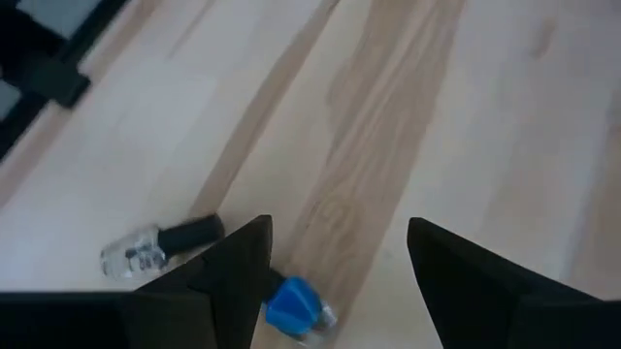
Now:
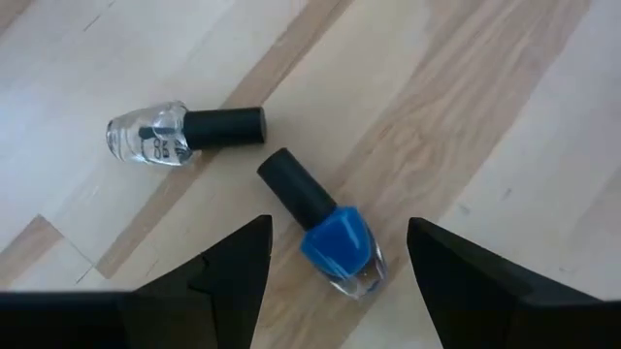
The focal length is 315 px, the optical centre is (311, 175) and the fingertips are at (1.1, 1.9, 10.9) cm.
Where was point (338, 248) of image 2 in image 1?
[293, 312]
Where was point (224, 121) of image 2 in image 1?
[189, 233]
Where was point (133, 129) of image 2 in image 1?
[121, 252]
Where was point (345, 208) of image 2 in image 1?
[294, 279]
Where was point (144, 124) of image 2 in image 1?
[128, 247]
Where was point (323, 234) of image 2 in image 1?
[279, 303]
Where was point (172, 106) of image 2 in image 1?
[148, 229]
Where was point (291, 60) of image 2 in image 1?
[234, 169]
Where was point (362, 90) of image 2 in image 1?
[292, 179]
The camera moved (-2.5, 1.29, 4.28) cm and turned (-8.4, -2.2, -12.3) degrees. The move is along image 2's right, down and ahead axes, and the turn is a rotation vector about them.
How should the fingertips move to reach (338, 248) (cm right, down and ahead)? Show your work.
In image 1: (293, 312)
Lens distortion: small
With the camera's turn undone = (293, 312) rotated by (8.4, 2.2, 12.3) degrees = (283, 255)
Disparity in x = 283 - 338 = -55 px
Pixels from centre = 283 - 311 = -28 px
Depth = (focal length · move right - pixels from centre · move ahead) / disparity = (315 · (-2.5) - (-28) · 4.28) / (-55) = (-787.5 - (-119.84)) / (-55) = -667.66 / (-55) = 12.1 cm
Right of the camera = (x - centre x) · depth / focal length = (338 - 311) · 12.1 / 315 = 1.0 cm
Down from the camera = (y - centre y) · depth / focal length = (248 - 175) · 12.1 / 315 = 2.8 cm
Offset = (right, down, depth) - fingertips = (1.0, 2.8, 12.1) - (1.1, 1.9, 10.9) = (-0.1, 0.9, 1.2) cm
Between the fingers? maybe
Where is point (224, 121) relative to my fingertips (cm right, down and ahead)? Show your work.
In image 1: (189, 233)
Lens distortion: small
With the camera's turn undone = (189, 233) rotated by (8.4, 2.2, 12.3) degrees = (199, 161)
Disparity in y = 161 - 121 = 40 px
Pixels from centre = 161 - 175 = -14 px
Depth = (focal length · move down - pixels from centre · move ahead) / disparity = (315 · 1.29 - (-14) · 4.28) / 40 = (406.35 - (-59.92)) / 40 = 466.27 / 40 = 11.7 cm
Right of the camera = (x - centre x) · depth / focal length = (224 - 311) · 11.7 / 315 = -3.2 cm
Down from the camera = (y - centre y) · depth / focal length = (121 - 175) · 11.7 / 315 = -2.0 cm
Offset = (right, down, depth) - fingertips = (-3.2, -2.0, 11.7) - (1.1, 1.9, 10.9) = (-4.3, -3.9, 0.8) cm
Between the fingers? no
